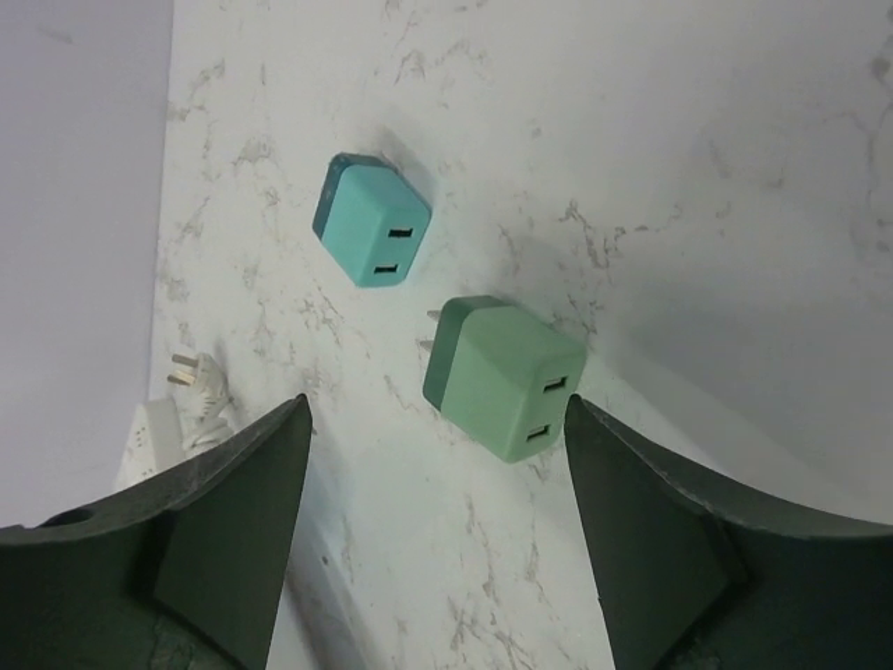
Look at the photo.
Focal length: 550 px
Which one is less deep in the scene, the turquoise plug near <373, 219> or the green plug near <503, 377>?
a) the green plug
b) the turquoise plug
a

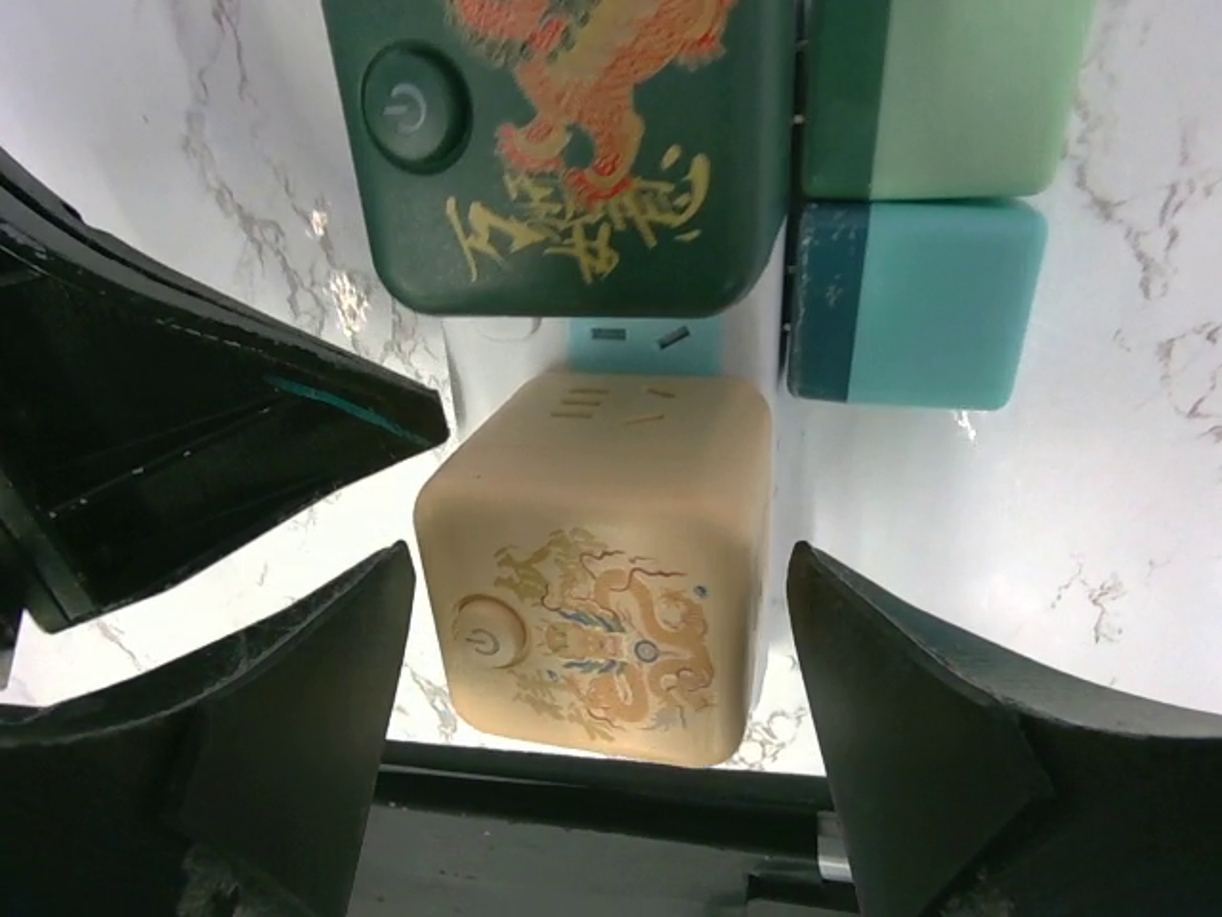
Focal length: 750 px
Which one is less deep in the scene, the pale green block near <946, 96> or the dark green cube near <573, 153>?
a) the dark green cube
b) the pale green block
a

